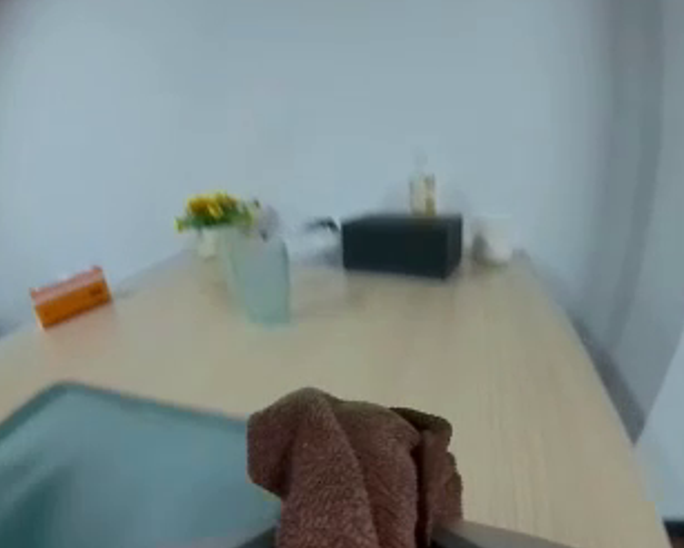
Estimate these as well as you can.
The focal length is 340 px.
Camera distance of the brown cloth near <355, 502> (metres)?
0.071 m
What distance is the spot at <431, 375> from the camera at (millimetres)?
303 mm
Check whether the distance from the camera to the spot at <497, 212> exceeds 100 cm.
nope
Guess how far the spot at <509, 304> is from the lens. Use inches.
17.9 in
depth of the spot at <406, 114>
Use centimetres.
80.9 cm
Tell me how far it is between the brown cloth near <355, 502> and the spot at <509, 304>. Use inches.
17.9 in
